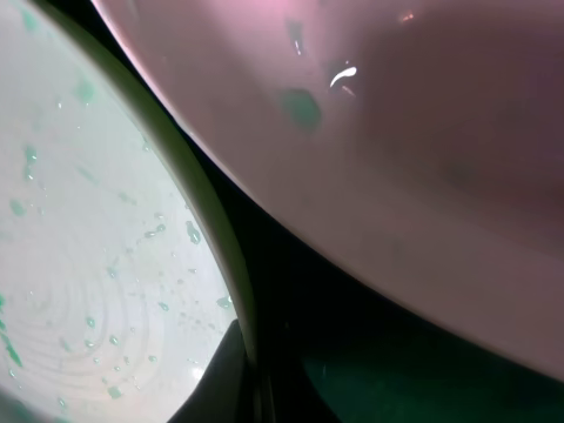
Input: the point at (x=27, y=249) further from lens than the point at (x=509, y=257)
Format: JSON
Output: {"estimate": true}
Input: What's the length of the vector from the point at (x=398, y=18) to the point at (x=509, y=257)? (in millimetres) Format: JSON
Output: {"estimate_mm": 45}
Input: Nearer to camera: the point at (x=398, y=18), or the point at (x=153, y=106)? Format: JSON
Output: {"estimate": "point at (x=398, y=18)"}
Input: I'm wondering how far the point at (x=27, y=249) is from the point at (x=153, y=106). (in millimetres) Format: JSON
Output: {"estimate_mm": 80}
Input: Distance of the point at (x=25, y=398) from the lens? (in millimetres) Format: JSON
Output: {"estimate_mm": 168}
